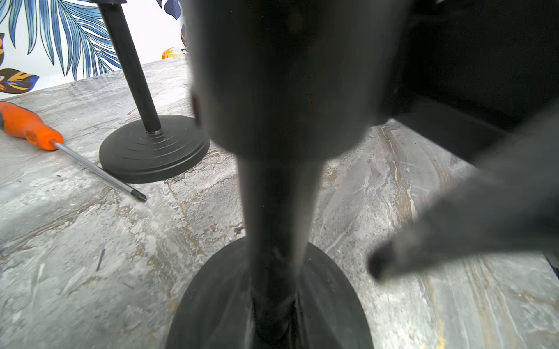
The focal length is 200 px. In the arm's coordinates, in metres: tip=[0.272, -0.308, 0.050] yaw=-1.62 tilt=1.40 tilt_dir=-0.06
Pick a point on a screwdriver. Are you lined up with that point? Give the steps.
Screwdriver: at (49, 140)
Spot straight below the gripper: (272, 310)
Error right in the picture ≈ -0.249 m
Error up in the picture ≈ 0.143 m
Picture right, in the arm's axes = (cos(yaw), sin(yaw)) = (cos(-1.62), sin(-1.62)) = (-0.049, -0.999)
Picture up, in the arm's axes = (-sin(yaw), cos(yaw)) = (0.999, -0.049)
Move = error right × picture right + error up × picture up = -0.249 × (-0.049, -0.999) + 0.143 × (0.999, -0.049) = (0.155, 0.242) m
New position = tip + move = (0.272, -0.308) + (0.155, 0.242) = (0.427, -0.066) m
Distance to move = √(0.155² + 0.242²) = 0.287 m
Lined up (within 0.02 m)? 0.287 ≥ 0.02, so no
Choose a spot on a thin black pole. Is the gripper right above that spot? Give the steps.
Thin black pole: at (113, 21)
Spot straight below the gripper: (272, 310)
Error right in the picture ≈ -0.131 m
Error up in the picture ≈ 0.143 m
Picture right, in the arm's axes = (cos(yaw), sin(yaw)) = (cos(-1.62), sin(-1.62)) = (-0.049, -0.999)
Picture up, in the arm's axes = (-sin(yaw), cos(yaw)) = (0.999, -0.049)
Move = error right × picture right + error up × picture up = -0.131 × (-0.049, -0.999) + 0.143 × (0.999, -0.049) = (0.149, 0.124) m
New position = tip + move = (0.272, -0.308) + (0.149, 0.124) = (0.421, -0.184) m
Distance to move = √(0.149² + 0.124²) = 0.194 m
Lined up (within 0.02 m)? 0.194 ≥ 0.02, so no
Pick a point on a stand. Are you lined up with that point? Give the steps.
Stand: at (156, 147)
Spot straight below the gripper: (272, 310)
Error right in the picture ≈ -0.127 m
Error up in the picture ≈ 0.133 m
Picture right, in the arm's axes = (cos(yaw), sin(yaw)) = (cos(-1.62), sin(-1.62)) = (-0.049, -0.999)
Picture up, in the arm's axes = (-sin(yaw), cos(yaw)) = (0.999, -0.049)
Move = error right × picture right + error up × picture up = -0.127 × (-0.049, -0.999) + 0.133 × (0.999, -0.049) = (0.139, 0.120) m
New position = tip + move = (0.272, -0.308) + (0.139, 0.120) = (0.411, -0.188) m
Distance to move = √(0.139² + 0.120²) = 0.184 m
Lined up (within 0.02 m)? 0.184 ≥ 0.02, so no
